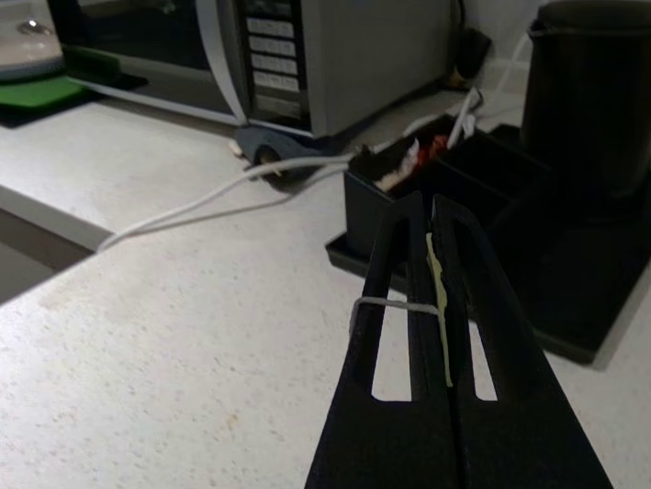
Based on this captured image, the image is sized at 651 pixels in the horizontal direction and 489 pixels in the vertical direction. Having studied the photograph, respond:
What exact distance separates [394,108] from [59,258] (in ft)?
1.56

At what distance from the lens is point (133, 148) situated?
791mm

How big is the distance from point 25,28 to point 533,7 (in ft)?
3.74

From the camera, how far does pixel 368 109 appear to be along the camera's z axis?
2.471 feet

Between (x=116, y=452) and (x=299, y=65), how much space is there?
433mm

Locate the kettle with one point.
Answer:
(597, 93)

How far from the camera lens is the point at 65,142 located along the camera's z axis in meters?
0.83

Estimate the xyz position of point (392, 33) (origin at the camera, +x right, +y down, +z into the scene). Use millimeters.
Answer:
(86, -265, 750)

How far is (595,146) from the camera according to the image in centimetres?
51.9

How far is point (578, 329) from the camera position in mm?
421

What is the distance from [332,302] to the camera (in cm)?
48.3

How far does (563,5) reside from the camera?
20.76 inches

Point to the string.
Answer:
(385, 302)

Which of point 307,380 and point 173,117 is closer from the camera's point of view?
point 307,380

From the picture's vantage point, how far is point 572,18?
496mm

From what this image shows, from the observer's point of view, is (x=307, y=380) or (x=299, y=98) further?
(x=299, y=98)

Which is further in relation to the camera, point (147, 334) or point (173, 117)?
point (173, 117)

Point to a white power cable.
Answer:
(201, 201)

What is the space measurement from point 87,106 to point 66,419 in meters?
0.66

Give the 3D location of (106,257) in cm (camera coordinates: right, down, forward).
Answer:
(-19.9, 1.3, 56.8)
